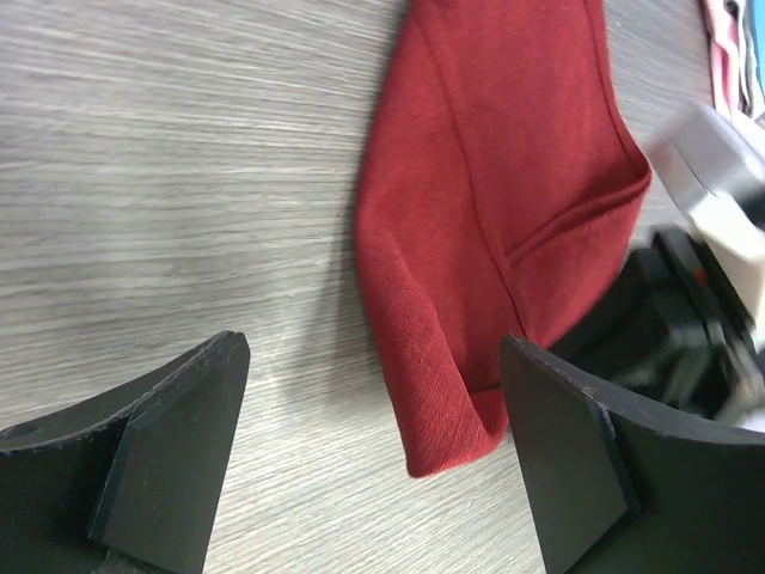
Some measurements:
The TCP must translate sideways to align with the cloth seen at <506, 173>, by 7.8 cm to the right.
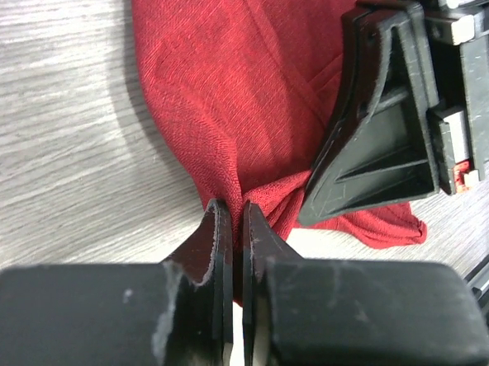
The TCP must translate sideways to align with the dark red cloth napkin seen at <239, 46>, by 0.2 cm to the right.
